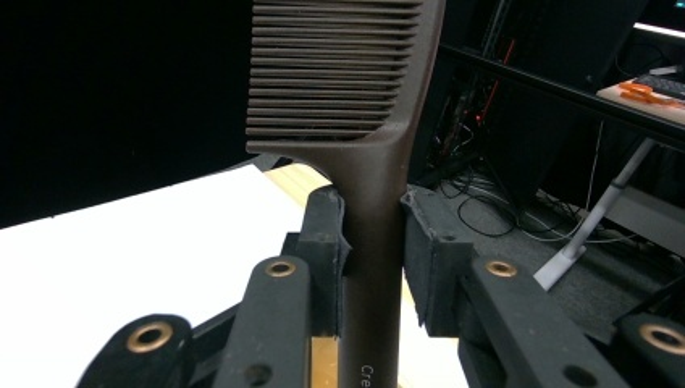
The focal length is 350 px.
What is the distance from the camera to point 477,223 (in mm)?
1611

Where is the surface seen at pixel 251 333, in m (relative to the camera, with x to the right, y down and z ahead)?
(-0.014, 0.022, 0.054)

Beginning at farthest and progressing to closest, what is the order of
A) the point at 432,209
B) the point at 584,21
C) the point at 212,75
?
the point at 584,21 > the point at 212,75 > the point at 432,209

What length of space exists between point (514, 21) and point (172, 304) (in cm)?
184.5

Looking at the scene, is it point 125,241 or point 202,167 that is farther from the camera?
point 202,167

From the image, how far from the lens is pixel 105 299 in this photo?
1.018 ft

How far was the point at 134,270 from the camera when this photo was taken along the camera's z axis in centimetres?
34.0

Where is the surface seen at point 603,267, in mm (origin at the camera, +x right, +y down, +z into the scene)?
(1106, 314, 1474)

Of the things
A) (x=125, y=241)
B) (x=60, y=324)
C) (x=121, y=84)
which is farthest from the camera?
(x=121, y=84)

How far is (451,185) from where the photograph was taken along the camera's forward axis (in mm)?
1848

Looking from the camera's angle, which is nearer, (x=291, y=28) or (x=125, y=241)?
(x=291, y=28)

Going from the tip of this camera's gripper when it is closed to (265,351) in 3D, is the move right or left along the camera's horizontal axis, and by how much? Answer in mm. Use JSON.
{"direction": "left", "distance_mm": 20}

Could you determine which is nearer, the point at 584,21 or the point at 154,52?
the point at 154,52

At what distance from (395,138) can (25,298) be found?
369 mm

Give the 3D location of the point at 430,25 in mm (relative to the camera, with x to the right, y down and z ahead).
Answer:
(23, -44, 91)

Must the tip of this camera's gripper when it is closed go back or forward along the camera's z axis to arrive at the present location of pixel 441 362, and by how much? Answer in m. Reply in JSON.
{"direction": "forward", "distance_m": 0.196}

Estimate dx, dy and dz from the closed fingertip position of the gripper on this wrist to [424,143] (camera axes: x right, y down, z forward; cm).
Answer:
(36.9, -23.8, 150.7)

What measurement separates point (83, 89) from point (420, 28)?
487mm

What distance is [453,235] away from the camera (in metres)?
0.076

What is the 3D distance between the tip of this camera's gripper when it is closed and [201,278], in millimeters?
287

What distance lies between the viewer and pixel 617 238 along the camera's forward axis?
4.936 feet

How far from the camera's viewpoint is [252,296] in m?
0.062

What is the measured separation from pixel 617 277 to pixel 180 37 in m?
1.756

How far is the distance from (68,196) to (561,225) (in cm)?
184.5

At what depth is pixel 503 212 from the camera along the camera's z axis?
1.716 m

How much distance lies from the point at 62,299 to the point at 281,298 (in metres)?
0.345

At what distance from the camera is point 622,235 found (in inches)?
59.53
